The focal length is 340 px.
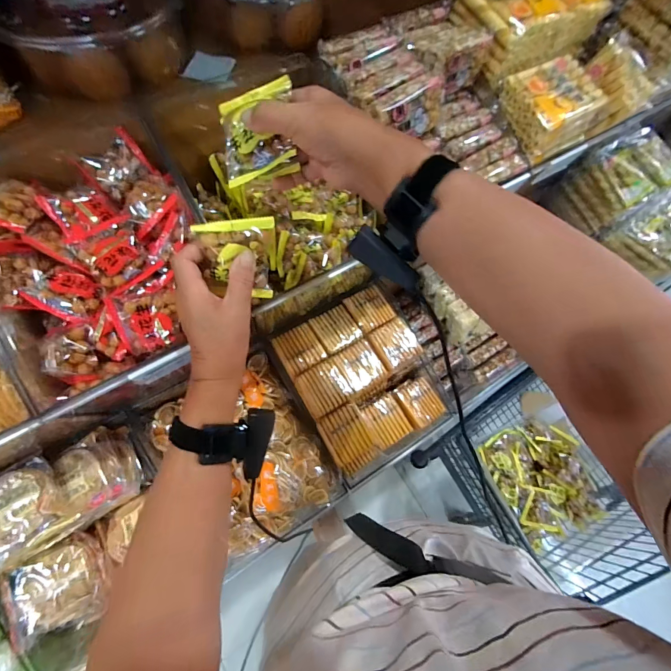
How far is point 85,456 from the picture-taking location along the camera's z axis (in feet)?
1.62

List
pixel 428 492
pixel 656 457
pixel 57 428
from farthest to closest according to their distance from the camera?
pixel 428 492 > pixel 57 428 > pixel 656 457

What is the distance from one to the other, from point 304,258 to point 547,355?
29.9cm

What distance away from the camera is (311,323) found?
61.2 cm

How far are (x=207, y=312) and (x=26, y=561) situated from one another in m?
0.48

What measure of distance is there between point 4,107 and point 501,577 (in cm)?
75.4

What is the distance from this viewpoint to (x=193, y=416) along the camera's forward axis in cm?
32.8

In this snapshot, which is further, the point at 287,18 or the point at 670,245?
the point at 670,245

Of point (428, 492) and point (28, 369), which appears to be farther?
point (428, 492)

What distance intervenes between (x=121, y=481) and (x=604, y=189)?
1.01m

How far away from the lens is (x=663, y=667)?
0.513 feet

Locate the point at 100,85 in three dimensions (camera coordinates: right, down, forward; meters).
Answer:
(-0.293, -0.311, 0.407)

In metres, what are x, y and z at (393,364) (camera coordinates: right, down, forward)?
(0.100, 0.049, 0.600)

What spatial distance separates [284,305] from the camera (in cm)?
60.2

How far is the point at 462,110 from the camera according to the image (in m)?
0.52

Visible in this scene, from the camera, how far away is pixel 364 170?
0.27m

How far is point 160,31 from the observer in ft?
1.33

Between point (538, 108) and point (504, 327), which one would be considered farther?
point (538, 108)

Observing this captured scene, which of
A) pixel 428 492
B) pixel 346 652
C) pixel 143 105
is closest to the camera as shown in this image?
pixel 346 652

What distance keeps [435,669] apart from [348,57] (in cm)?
61.8

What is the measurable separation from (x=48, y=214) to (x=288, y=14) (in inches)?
16.15

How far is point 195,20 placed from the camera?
16.91 inches

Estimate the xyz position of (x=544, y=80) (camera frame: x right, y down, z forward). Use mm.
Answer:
(318, -390, 505)
